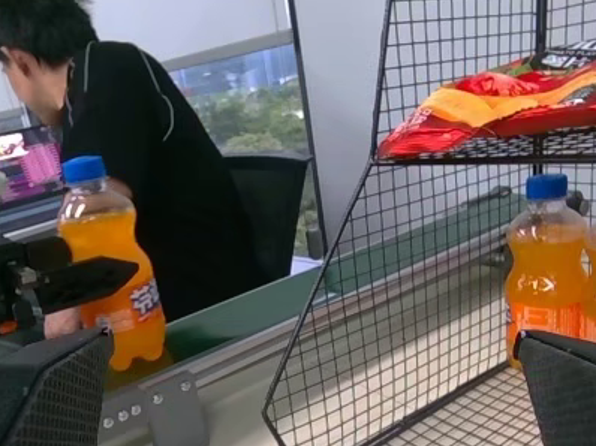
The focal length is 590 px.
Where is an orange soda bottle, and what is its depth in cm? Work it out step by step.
Position in the image: (547, 235)
Opposite edges: (511, 270), (583, 270)
Span in pixels = 583 − 511 = 72 px
True span ≈ 5.2 cm
Depth = focal length × true span / span in pixels = 590 × 5.2 / 72 = 42.6 cm
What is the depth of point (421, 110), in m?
0.34
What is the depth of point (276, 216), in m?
1.05
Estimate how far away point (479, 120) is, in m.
0.30
